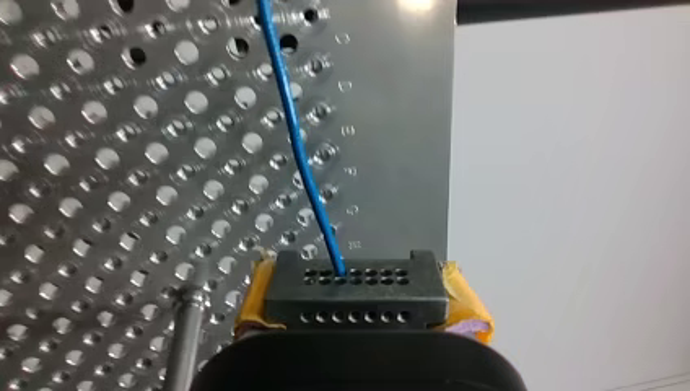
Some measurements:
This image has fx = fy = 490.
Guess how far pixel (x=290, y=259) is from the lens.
Estimated at 0.127m.
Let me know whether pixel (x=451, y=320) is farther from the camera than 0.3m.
No
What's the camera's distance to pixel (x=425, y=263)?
Maybe 0.124m.
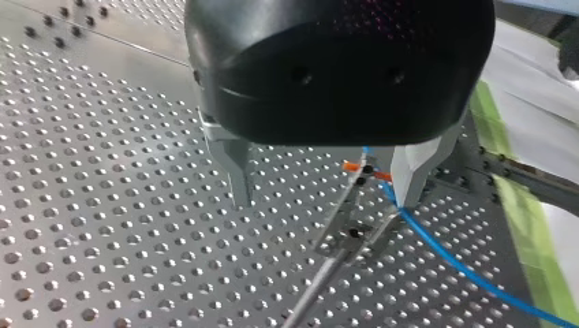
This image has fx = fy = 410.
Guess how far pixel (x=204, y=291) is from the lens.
Estimated at 0.293m.
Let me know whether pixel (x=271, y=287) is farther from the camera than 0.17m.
Yes
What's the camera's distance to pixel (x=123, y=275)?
Maybe 0.277m.
